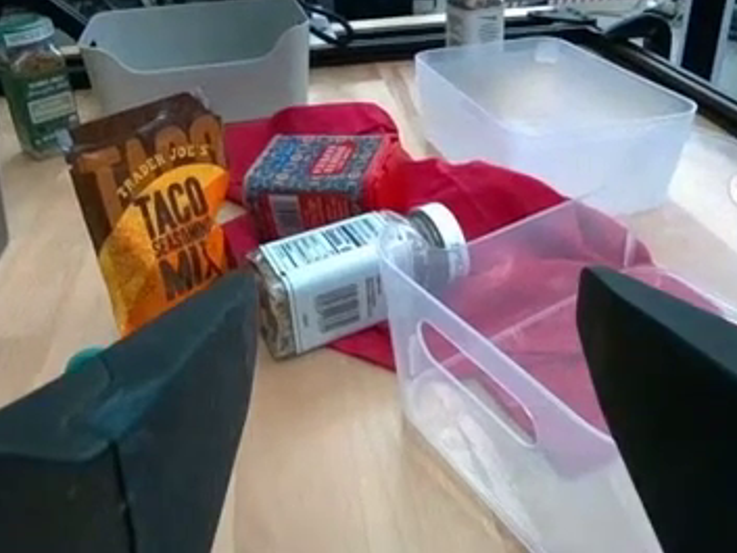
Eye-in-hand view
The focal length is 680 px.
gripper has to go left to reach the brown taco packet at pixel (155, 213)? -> Yes.
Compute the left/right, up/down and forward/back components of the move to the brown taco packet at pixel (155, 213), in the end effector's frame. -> 99 mm to the left, 60 mm down and 174 mm forward.
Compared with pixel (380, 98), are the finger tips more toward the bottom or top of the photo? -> Bottom.
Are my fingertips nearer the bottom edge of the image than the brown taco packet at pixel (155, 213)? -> Yes.
